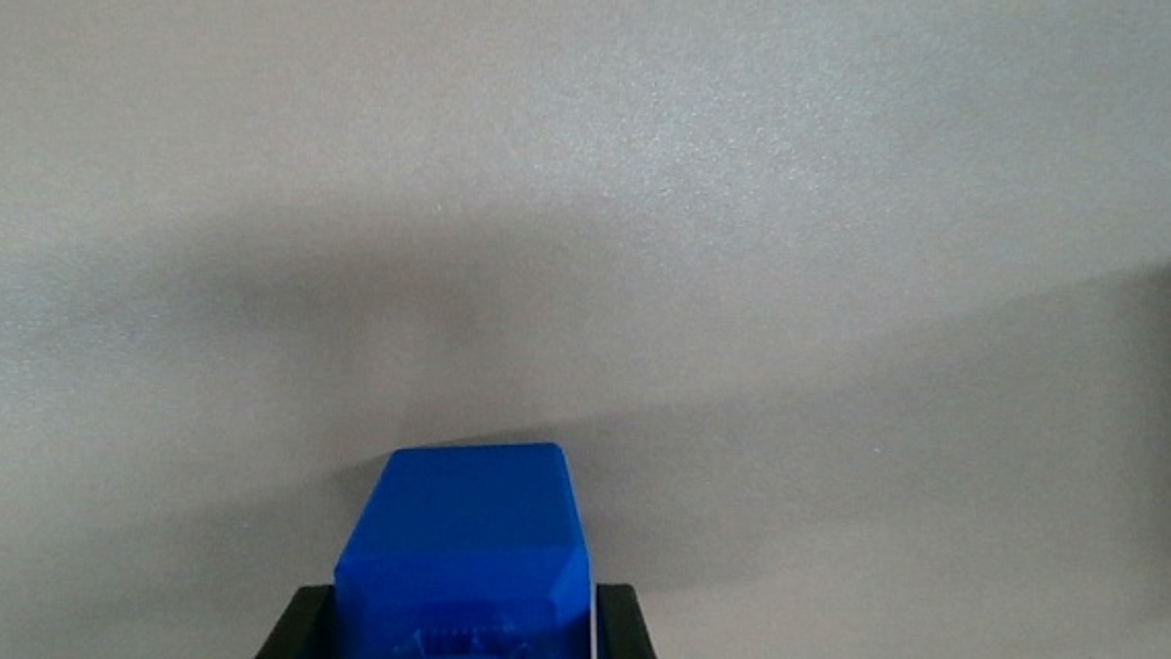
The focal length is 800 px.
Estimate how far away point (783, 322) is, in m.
0.21
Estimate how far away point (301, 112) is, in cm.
20.0
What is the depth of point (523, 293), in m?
0.20
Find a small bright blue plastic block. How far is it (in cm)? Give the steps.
Location: (464, 565)
Edges: (339, 625), (588, 616)
Size in the image = √((588 − 339)² + (625 − 616)²) = 249 px
Actual size ≈ 4.4 cm
Distance = focal length × actual size / size in the image = 800 × 4.4 / 249 = 14.1 cm
